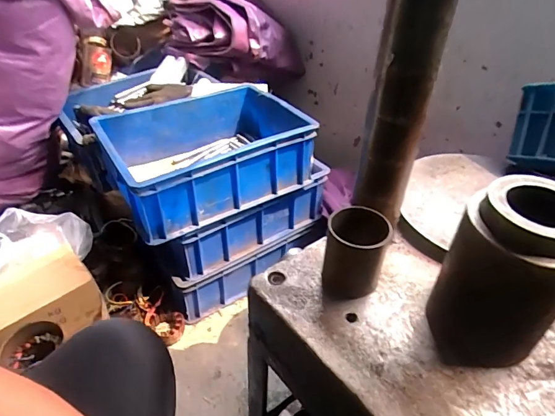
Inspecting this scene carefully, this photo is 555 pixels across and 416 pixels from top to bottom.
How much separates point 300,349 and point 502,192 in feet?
0.973

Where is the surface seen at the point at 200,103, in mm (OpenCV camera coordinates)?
(-180, -244, 958)

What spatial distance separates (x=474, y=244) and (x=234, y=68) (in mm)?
954

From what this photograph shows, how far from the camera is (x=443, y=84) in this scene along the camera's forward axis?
0.951 m

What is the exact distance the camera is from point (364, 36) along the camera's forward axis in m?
1.168

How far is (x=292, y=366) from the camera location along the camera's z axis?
52.1 centimetres

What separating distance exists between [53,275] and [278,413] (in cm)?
50.0

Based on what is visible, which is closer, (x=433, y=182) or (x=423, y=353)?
(x=423, y=353)

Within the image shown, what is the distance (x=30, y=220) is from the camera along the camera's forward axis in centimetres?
79.9

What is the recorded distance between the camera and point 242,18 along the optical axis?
3.609 ft

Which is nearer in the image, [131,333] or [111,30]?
[131,333]

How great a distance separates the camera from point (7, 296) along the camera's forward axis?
732mm

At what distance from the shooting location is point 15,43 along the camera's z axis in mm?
764

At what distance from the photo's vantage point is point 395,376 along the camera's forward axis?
1.354ft

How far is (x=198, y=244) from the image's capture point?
0.839 meters

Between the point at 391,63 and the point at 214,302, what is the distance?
0.717 metres

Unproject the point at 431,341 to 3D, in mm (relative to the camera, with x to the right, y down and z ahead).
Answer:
(166, 144, 444)

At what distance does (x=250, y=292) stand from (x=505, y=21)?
2.610ft

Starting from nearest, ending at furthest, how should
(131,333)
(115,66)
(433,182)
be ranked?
1. (131,333)
2. (433,182)
3. (115,66)

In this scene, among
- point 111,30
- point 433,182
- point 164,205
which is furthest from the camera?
point 111,30

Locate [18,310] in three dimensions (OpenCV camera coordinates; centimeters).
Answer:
(-46.0, 18.3, 72.1)

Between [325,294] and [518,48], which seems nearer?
[325,294]

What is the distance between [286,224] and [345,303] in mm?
513
